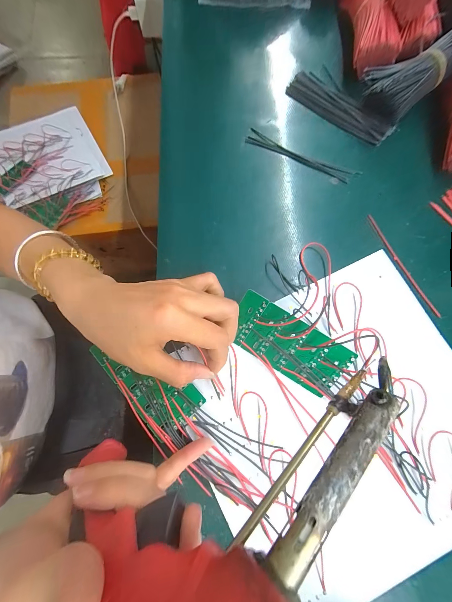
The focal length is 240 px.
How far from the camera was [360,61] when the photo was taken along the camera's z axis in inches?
10.73

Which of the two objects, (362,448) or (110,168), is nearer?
(362,448)

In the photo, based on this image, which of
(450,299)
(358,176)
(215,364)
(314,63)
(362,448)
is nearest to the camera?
(362,448)

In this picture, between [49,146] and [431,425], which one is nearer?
[431,425]

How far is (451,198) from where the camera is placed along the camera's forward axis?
257 millimetres

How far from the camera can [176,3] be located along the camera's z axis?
305 mm

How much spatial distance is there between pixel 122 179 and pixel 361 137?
0.545 meters

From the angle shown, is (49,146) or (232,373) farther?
(49,146)

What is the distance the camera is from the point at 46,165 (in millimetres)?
577

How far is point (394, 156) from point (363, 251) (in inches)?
4.68

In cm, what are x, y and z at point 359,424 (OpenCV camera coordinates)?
(5.9, 5.6, 10.4)

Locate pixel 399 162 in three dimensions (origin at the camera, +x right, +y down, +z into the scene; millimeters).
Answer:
(180, -141, 267)

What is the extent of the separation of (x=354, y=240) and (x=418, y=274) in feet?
0.217

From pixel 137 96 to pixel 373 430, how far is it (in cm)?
85.3

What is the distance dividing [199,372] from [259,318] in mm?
66

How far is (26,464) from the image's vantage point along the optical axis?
0.684ft

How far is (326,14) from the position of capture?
1.038 ft

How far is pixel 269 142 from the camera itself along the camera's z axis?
0.263m

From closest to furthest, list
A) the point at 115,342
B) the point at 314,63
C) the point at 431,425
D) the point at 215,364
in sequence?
the point at 115,342, the point at 215,364, the point at 431,425, the point at 314,63

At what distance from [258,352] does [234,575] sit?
0.140 meters

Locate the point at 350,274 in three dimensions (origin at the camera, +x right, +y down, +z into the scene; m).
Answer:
(0.115, -0.022, 0.229)

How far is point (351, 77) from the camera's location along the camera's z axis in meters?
0.307

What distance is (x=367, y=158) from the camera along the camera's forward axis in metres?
0.266
